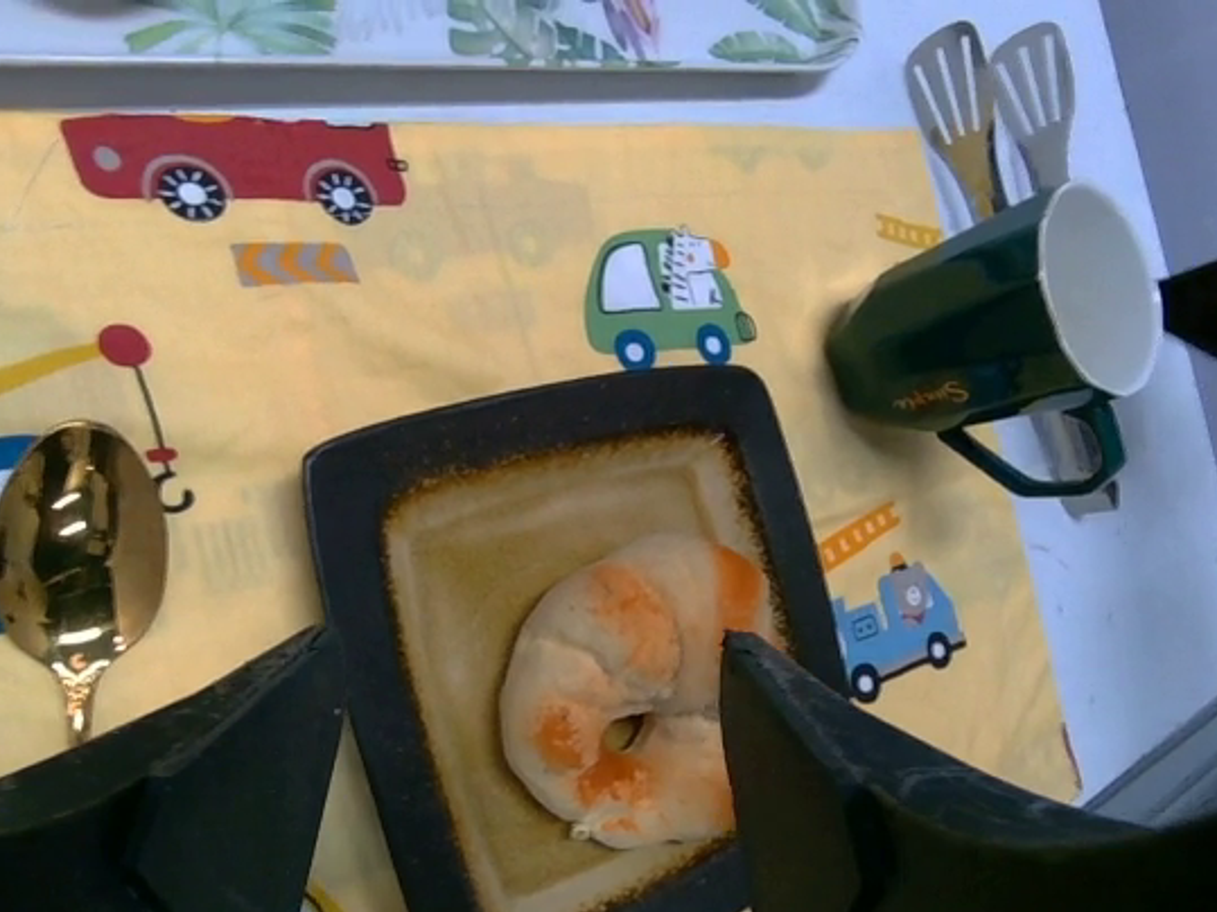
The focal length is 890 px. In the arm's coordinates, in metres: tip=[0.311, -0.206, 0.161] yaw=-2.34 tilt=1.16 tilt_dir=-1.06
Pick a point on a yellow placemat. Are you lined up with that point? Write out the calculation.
Yellow placemat: at (32, 294)
Spot straight below the gripper: (288, 678)
Offset right in the image ≈ -0.078 m
Offset up in the image ≈ 0.104 m
Image right, in the arm's axes = (cos(yaw), sin(yaw)) = (cos(-2.34), sin(-2.34)) = (-0.696, -0.718)
Image up, in the arm's axes = (-sin(yaw), cos(yaw)) = (0.718, -0.696)
Move = offset right × image right + offset up × image up = -0.078 × (-0.696, -0.718) + 0.104 × (0.718, -0.696) = (0.129, -0.016) m
Goal = tip + move = (0.311, -0.206) + (0.129, -0.016) = (0.440, -0.222) m
Length of the move = √(0.129² + (-0.016)²) = 0.130 m
Lined up (within 0.02 m)? 0.130 ≥ 0.02, so no
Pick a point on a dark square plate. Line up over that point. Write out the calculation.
Dark square plate: at (450, 513)
Spot straight below the gripper: (288, 678)
Offset right in the image ≈ 0.046 m
Offset up in the image ≈ 0.054 m
Image right, in the arm's axes = (cos(yaw), sin(yaw)) = (cos(-2.34), sin(-2.34)) = (-0.696, -0.718)
Image up, in the arm's axes = (-sin(yaw), cos(yaw)) = (0.718, -0.696)
Move = offset right × image right + offset up × image up = 0.046 × (-0.696, -0.718) + 0.054 × (0.718, -0.696) = (0.007, -0.071) m
Goal = tip + move = (0.311, -0.206) + (0.007, -0.071) = (0.318, -0.277) m
Length of the move = √(0.007² + (-0.071)²) = 0.071 m
Lined up already (within 0.02 m)? 0.071 ≥ 0.02, so no
